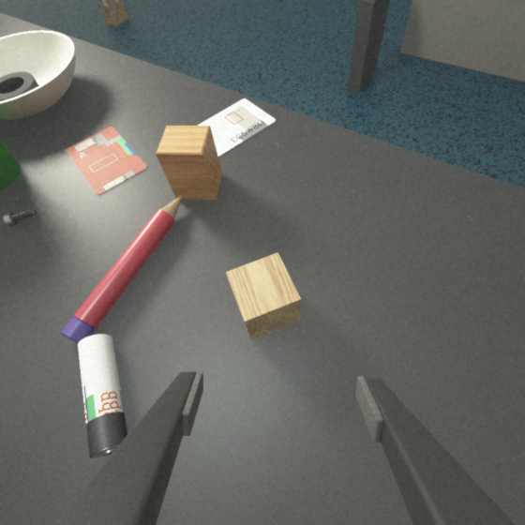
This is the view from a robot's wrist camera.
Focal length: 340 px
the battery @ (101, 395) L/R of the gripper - left
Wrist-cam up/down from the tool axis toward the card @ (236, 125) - up
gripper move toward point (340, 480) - right 0.04 m; down 0.09 m; forward 0.04 m
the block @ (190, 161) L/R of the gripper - left
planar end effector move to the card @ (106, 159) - left 0.17 m; up 0.09 m
